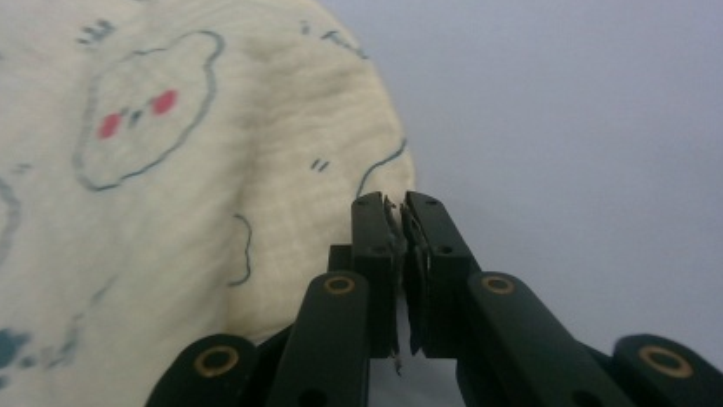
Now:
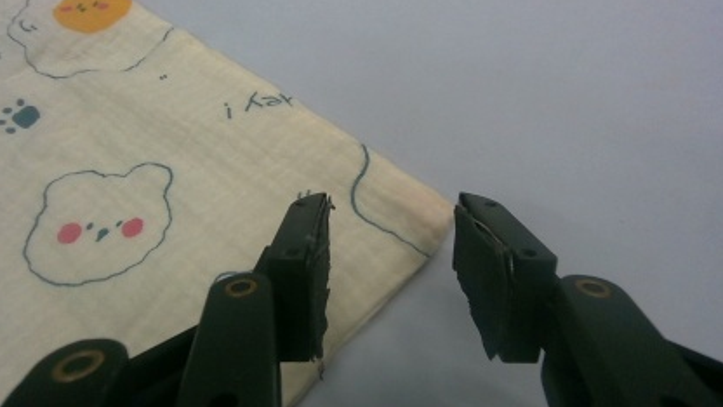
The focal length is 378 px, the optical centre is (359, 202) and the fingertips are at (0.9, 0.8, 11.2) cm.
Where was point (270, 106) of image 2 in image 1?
[345, 51]
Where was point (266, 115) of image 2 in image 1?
[340, 57]
